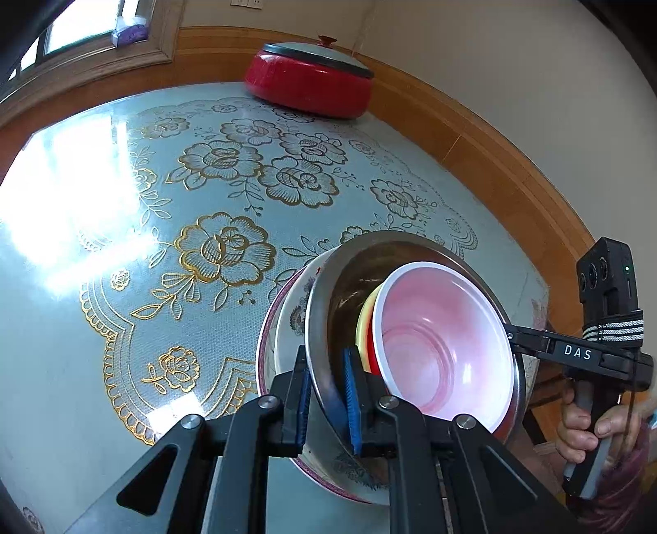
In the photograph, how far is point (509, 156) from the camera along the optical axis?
859 millimetres

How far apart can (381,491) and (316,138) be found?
49.7 cm

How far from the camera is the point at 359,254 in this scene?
14.9 centimetres

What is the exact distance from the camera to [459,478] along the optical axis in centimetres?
4.8

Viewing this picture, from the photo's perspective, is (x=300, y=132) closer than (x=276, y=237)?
No

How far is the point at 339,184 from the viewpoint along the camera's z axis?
0.340 m

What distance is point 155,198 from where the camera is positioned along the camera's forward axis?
0.219 meters

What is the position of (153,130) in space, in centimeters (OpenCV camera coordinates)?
(-29.4, -26.6, 28.9)

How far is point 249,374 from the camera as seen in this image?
168 mm

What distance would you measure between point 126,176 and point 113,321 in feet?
0.661

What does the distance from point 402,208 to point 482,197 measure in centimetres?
103.0

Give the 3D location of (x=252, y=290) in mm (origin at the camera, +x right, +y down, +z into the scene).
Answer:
(-63, 3, 205)

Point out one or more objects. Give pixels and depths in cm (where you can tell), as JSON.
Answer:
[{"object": "red lidded pot", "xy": [310, 84], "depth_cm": 40.6}, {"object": "round tabletop", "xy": [82, 329]}]

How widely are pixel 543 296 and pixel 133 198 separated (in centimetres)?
75.6

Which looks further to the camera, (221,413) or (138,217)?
(138,217)

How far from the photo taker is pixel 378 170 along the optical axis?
412mm

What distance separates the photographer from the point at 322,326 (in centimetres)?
11.5

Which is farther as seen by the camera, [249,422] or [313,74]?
[313,74]
